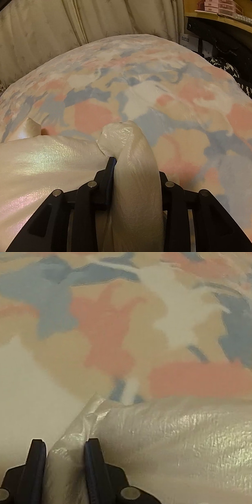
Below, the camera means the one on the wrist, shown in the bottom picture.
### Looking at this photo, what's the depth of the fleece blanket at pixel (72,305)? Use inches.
10 in

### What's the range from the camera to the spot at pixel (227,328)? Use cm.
27 cm

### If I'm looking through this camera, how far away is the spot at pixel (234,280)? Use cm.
35 cm

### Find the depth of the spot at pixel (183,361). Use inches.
9 in

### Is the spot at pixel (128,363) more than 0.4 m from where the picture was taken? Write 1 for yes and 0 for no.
0

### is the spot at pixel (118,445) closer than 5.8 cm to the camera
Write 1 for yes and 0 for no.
0

